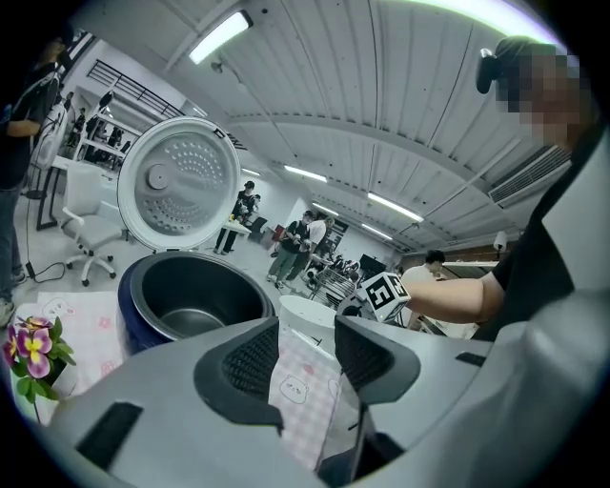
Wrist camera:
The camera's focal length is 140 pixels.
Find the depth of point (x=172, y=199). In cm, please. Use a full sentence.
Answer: Looking through the camera, point (x=172, y=199) is about 21.4 cm away.
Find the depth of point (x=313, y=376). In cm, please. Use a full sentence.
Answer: The depth of point (x=313, y=376) is 37.7 cm.
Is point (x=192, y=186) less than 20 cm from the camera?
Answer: no
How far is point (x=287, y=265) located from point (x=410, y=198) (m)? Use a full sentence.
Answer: distance from point (x=287, y=265) to point (x=410, y=198) is roughly 3.011 m
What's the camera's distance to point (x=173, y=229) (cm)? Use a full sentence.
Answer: The distance from the camera to point (x=173, y=229) is 24.1 cm.
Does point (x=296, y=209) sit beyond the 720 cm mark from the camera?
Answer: no
